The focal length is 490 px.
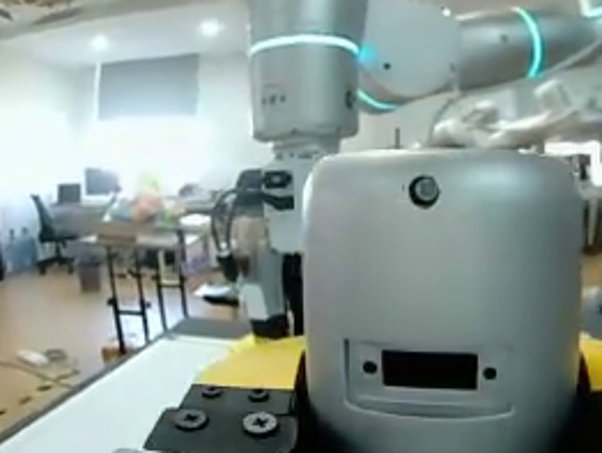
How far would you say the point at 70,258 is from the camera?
532.9cm

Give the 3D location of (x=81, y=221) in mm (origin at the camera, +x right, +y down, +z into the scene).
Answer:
(-2579, 59, 5277)

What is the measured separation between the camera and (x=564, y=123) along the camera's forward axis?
1.371m

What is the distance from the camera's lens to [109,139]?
5296mm

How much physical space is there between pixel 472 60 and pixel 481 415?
52.0 centimetres

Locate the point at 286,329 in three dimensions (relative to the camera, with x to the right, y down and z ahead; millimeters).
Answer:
(-17, 95, 446)

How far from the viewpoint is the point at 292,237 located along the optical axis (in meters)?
0.395

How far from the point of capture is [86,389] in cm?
50.7

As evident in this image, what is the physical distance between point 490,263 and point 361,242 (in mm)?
20

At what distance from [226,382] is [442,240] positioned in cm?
5.4

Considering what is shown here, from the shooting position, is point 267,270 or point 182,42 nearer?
point 267,270

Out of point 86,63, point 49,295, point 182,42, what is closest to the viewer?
point 49,295

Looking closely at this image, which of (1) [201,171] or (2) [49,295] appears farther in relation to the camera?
(1) [201,171]

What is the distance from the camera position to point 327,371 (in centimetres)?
8.2

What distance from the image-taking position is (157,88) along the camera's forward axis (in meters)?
5.218

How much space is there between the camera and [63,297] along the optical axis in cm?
403.0

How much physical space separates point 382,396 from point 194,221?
2528mm
